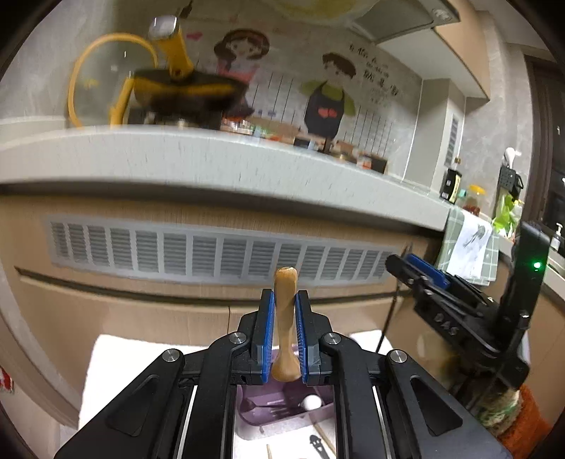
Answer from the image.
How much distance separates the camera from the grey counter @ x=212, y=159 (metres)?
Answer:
It's about 0.192 m away.
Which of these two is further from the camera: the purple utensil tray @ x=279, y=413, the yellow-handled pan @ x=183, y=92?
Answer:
The yellow-handled pan is further.
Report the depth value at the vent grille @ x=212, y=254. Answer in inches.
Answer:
The vent grille @ x=212, y=254 sits about 10.3 in away.
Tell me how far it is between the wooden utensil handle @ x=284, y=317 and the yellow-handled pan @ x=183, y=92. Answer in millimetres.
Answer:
Straight line: 437 mm.
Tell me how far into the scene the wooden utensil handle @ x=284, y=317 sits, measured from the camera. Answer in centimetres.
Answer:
Roughly 12.5 cm from the viewpoint.
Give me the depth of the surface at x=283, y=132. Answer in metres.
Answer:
The surface at x=283, y=132 sits about 0.751 m away.
